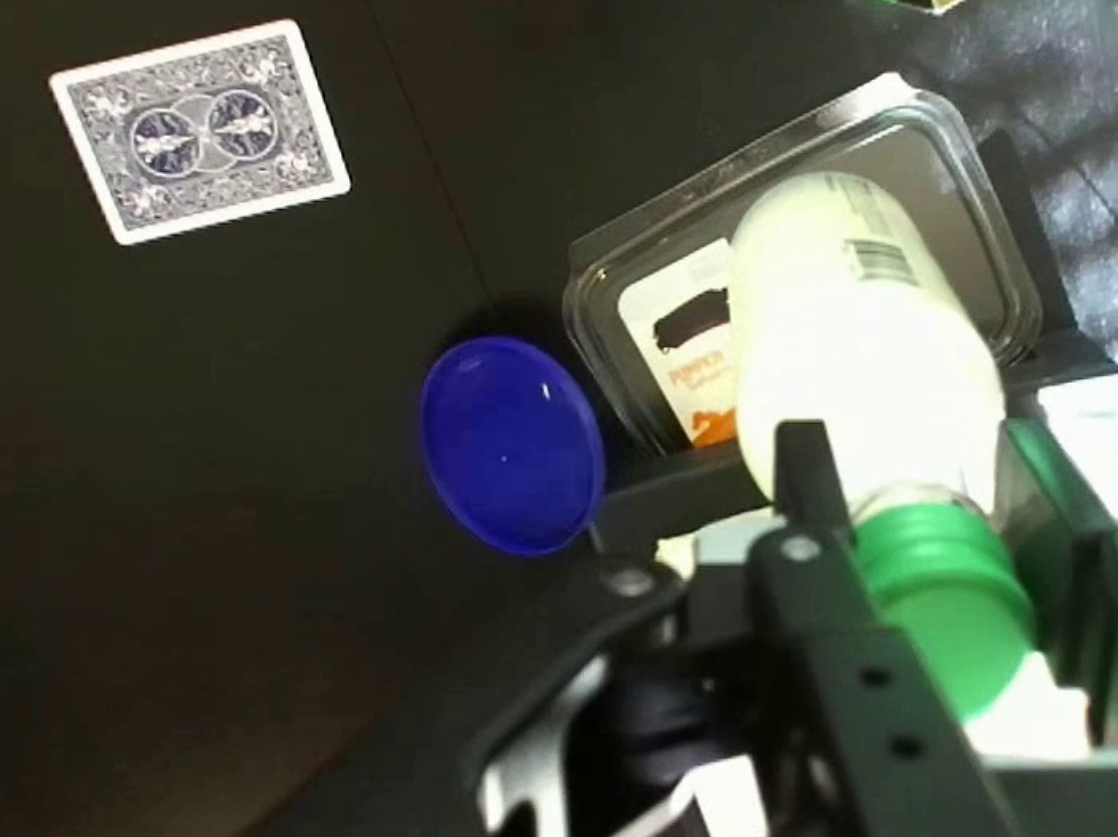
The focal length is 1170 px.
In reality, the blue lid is 73 mm wide.
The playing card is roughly 64 mm across.
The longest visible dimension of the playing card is 90 mm.
